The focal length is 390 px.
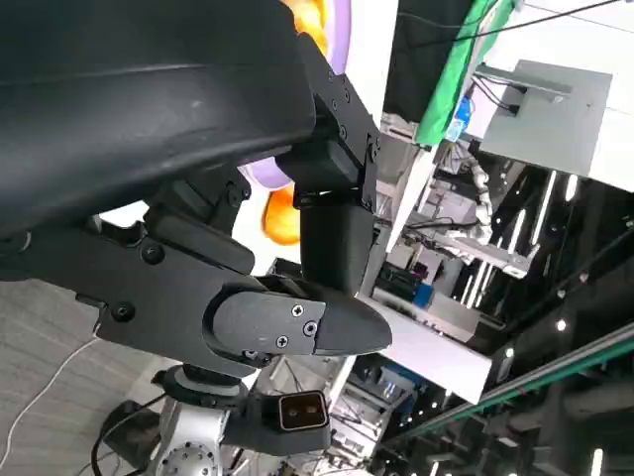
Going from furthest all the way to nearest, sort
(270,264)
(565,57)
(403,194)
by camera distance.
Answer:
(565,57) > (403,194) > (270,264)

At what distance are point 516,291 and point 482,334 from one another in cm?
67.0

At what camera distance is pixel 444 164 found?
231.6 centimetres

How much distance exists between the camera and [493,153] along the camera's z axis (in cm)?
130.0

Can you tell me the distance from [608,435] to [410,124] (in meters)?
3.052

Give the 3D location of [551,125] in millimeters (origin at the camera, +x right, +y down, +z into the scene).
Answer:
(775, -388, 1310)

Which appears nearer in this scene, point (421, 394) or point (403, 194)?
point (403, 194)

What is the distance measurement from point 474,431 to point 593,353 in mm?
2307

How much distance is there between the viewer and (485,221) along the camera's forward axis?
2247mm

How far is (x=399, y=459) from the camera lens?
5.111m

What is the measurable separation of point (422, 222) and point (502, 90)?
3.735ft

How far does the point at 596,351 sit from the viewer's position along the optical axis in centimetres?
289.9

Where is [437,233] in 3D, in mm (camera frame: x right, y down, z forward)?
(705, -37, 2397)

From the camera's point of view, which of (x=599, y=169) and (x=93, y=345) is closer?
(x=93, y=345)

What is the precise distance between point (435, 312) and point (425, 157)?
12.376 feet

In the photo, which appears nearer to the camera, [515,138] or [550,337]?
[515,138]

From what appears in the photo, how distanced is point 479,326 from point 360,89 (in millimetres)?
4619

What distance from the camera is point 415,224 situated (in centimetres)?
246.1

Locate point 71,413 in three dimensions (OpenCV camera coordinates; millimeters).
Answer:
(-927, 644, 1427)

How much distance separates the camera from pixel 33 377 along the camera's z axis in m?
1.215

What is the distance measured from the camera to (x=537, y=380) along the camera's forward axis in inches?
137.44

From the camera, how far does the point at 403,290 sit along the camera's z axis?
13.705 ft

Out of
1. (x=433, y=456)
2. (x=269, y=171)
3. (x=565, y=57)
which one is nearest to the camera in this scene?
(x=269, y=171)
